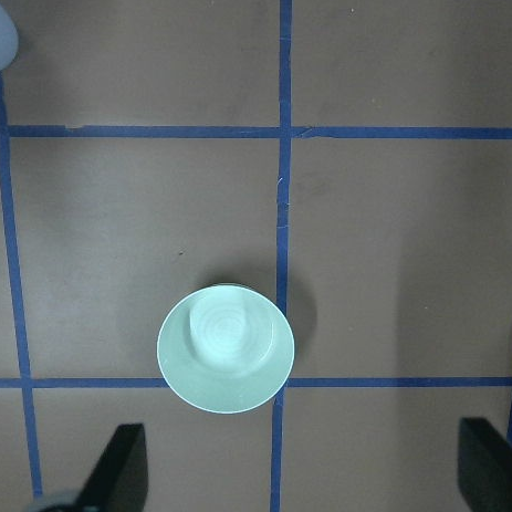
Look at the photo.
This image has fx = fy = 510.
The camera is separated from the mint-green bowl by 0.481 m.
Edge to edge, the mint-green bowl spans 0.116 m.
